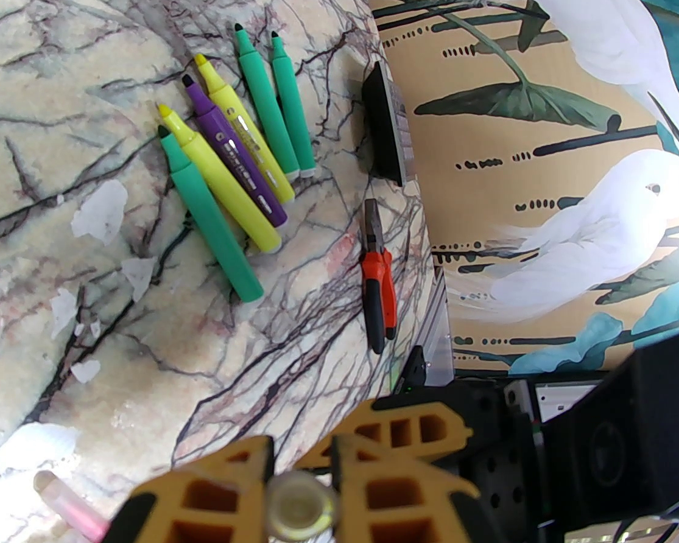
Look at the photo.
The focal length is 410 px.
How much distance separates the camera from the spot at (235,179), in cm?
Around 24 centimeters
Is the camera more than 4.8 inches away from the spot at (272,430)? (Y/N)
Y
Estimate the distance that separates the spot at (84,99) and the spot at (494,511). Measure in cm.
Around 24 centimeters
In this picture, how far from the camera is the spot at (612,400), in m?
Around 0.08 meters
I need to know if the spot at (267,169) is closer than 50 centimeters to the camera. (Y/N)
Y
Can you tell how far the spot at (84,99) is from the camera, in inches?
Around 6 inches
